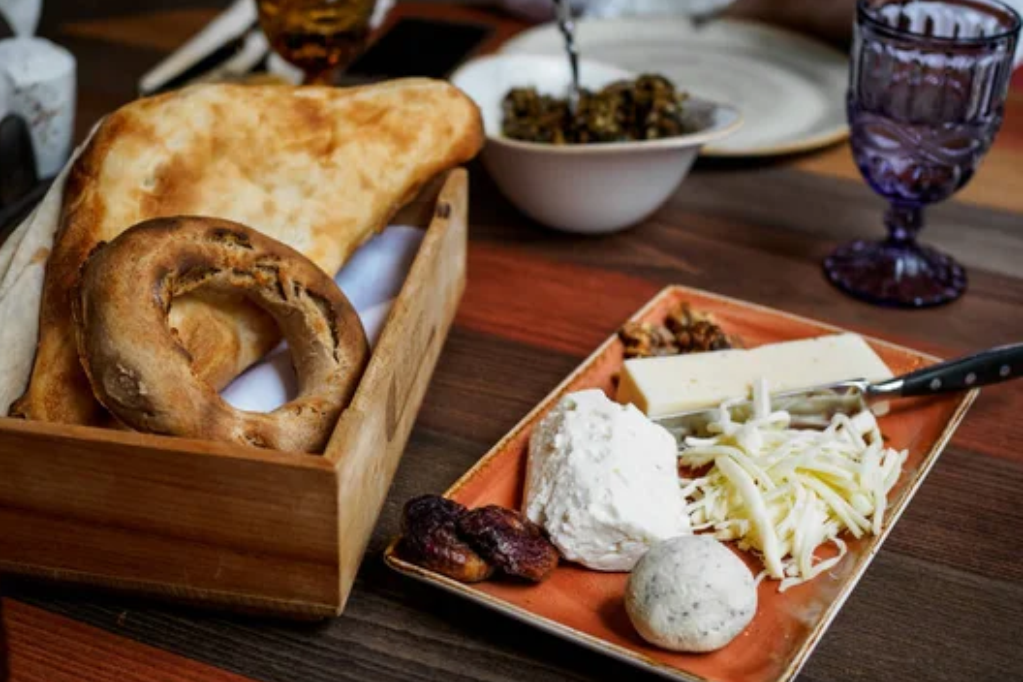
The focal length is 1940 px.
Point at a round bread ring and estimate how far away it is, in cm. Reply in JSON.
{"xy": [163, 365], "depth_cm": 83.7}
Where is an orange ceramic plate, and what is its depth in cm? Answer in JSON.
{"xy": [775, 613], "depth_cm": 84.7}
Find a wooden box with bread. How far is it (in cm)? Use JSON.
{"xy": [188, 332], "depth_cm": 91.3}
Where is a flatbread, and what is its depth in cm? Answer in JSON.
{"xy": [250, 185], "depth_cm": 99.5}
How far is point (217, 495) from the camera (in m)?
0.812
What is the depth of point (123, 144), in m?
0.977
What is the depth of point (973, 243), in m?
1.209
